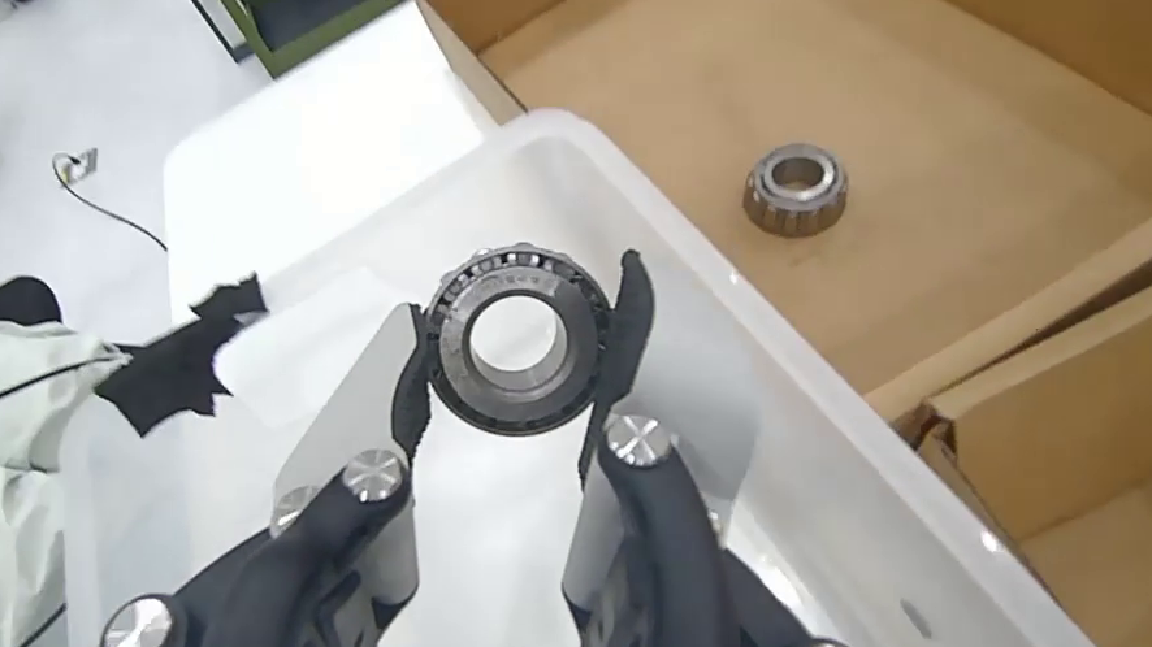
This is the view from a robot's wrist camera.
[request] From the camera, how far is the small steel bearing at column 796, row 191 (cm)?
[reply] Somewhere near 24.5 cm.
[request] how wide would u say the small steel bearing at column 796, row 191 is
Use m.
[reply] 0.036 m or so.
